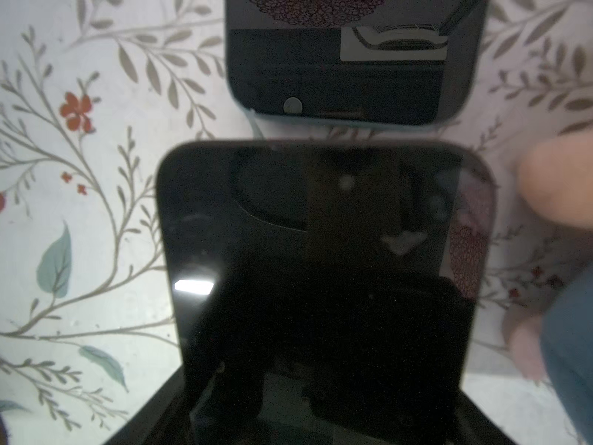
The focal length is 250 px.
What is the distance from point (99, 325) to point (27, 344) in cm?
3.9

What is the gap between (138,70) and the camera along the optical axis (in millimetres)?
84

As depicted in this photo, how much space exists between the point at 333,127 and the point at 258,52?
3.0cm

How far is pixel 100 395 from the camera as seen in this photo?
123mm

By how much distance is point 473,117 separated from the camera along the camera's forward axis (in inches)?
2.86

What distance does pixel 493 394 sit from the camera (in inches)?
3.73

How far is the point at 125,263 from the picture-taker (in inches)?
4.09

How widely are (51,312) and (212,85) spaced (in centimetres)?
11.5

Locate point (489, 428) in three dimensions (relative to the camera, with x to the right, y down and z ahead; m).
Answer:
(0.043, 0.043, 0.054)

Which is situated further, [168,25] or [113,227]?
[113,227]

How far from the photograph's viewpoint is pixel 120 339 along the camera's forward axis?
114mm

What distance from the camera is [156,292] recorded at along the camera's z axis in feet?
0.345

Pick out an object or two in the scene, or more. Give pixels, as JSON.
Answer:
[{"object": "black phone", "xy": [324, 239]}]

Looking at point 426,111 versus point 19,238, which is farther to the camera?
point 19,238

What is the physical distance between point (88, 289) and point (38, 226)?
30 mm

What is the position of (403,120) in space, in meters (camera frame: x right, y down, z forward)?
(0.031, -0.028, 0.070)

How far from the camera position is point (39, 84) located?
0.090 m
